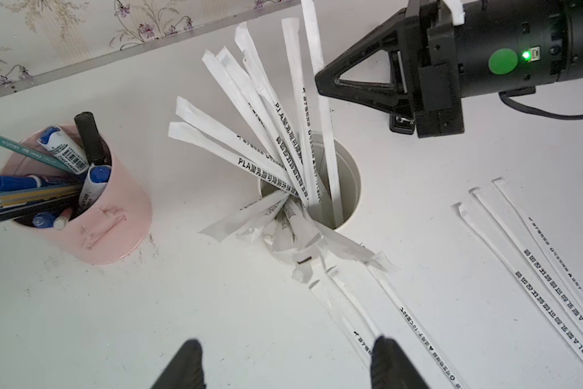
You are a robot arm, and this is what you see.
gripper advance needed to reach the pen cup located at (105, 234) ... 0.199 m.
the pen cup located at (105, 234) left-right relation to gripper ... Left.
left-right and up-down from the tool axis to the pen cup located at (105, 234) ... Left: 0.173 m and down: 0.121 m.
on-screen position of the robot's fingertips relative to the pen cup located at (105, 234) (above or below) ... Below.
